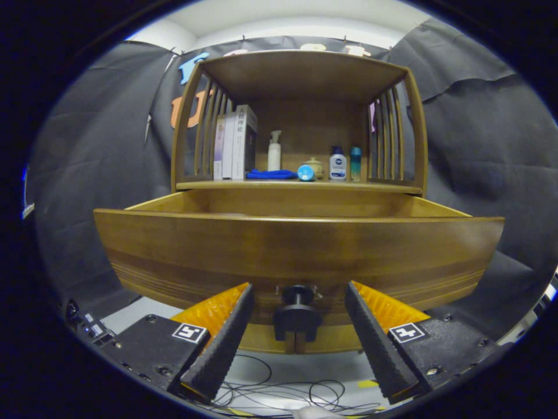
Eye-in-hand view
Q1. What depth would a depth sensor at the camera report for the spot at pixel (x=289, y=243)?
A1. Around 13.5 centimeters

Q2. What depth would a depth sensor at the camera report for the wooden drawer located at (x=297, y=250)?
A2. Around 13.6 centimeters

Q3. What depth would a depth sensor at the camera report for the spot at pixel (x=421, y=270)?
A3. Around 13.1 centimeters

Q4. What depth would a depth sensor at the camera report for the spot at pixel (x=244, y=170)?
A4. Around 54.7 centimeters

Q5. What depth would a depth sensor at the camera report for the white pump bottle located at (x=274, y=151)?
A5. Around 62.7 centimeters

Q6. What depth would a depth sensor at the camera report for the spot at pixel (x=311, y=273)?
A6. Around 14.0 centimeters

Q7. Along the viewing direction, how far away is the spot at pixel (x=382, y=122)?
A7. Around 47.3 centimeters

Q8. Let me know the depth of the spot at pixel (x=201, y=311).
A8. Around 9.2 centimeters

